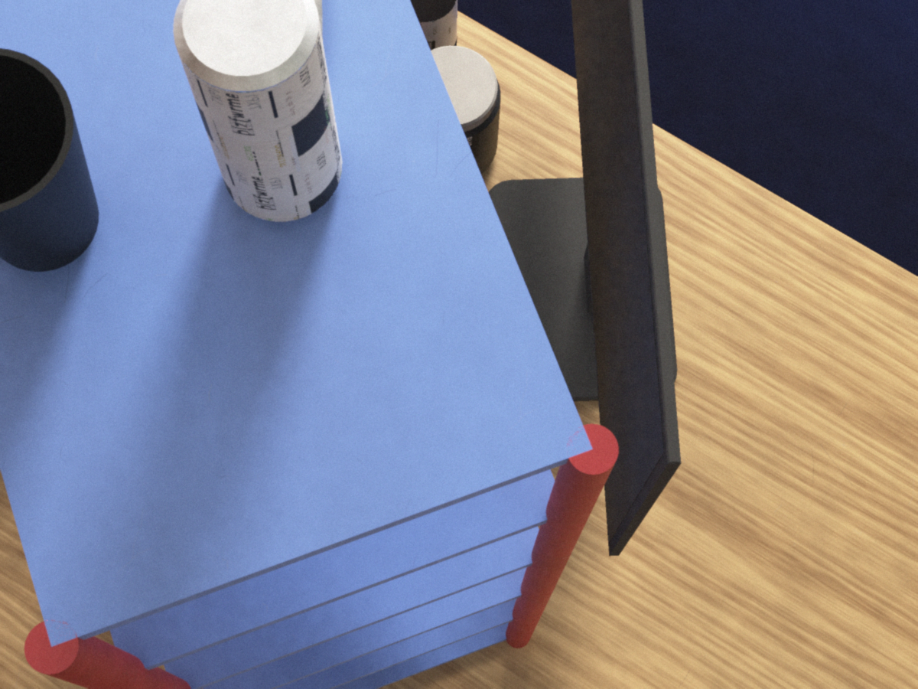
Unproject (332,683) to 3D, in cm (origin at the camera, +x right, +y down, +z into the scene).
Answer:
(-9.8, 26.1, 115.8)

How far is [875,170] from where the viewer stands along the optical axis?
1.843m

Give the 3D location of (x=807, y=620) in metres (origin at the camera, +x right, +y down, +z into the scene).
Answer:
(0.308, 0.243, 1.326)

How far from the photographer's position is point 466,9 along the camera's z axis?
210.7 cm

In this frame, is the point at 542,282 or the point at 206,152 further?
the point at 542,282

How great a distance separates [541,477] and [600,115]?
454 millimetres

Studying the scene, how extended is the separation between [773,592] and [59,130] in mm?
892

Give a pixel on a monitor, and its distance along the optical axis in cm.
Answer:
(615, 262), 109.4 cm

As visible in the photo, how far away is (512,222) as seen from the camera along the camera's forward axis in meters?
1.424

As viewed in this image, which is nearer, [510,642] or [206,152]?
[206,152]

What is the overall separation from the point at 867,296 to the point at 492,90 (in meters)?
0.406

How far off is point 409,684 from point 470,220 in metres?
0.734

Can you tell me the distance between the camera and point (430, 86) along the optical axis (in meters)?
0.683

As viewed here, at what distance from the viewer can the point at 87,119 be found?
67.8cm

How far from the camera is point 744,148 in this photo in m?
1.987

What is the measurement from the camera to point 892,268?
142.4 centimetres

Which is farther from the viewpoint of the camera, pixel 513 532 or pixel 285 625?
pixel 285 625

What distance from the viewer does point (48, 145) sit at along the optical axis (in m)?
0.645
